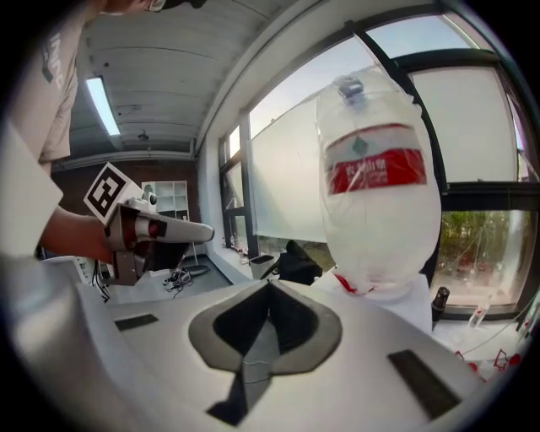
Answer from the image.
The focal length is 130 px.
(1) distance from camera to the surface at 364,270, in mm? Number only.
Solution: 190
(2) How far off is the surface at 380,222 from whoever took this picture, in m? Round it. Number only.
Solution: 0.16
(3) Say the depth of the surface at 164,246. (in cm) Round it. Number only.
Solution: 15
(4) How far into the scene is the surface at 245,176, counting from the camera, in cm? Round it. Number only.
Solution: 157
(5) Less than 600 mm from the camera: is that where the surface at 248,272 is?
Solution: No
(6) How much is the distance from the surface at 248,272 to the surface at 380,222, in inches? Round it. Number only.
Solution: 54
